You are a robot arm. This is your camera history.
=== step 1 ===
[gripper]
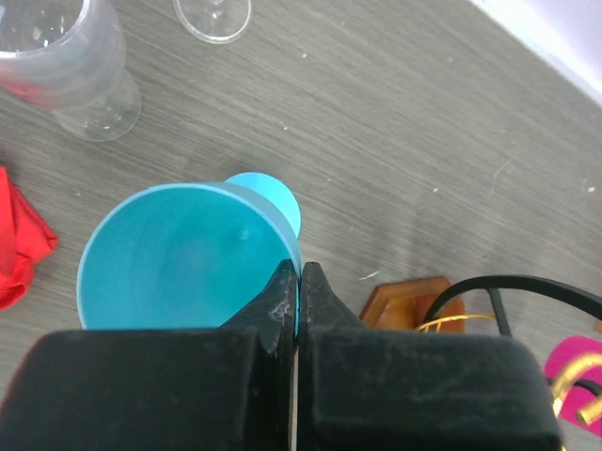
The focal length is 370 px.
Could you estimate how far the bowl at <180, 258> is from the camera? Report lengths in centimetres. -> 17.3cm
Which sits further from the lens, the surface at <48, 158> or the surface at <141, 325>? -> the surface at <48, 158>
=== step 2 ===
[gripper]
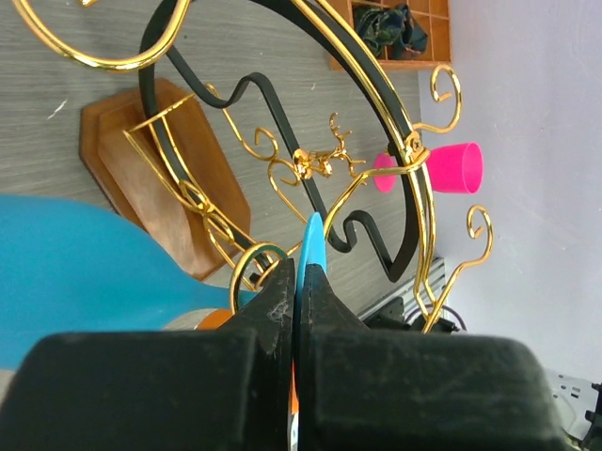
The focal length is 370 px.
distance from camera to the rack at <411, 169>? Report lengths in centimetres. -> 19.8cm
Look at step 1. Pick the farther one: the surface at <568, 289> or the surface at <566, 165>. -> the surface at <566, 165>
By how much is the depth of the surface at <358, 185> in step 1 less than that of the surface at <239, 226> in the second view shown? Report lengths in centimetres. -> 7.6cm
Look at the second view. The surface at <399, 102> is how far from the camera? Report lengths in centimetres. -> 19.3cm
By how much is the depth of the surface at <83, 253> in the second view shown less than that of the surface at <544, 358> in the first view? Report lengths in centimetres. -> 32.7cm
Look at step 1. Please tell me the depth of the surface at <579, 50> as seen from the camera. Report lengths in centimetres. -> 45.2cm
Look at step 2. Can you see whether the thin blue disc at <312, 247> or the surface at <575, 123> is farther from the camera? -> the surface at <575, 123>
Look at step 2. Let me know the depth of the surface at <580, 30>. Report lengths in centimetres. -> 61.7cm
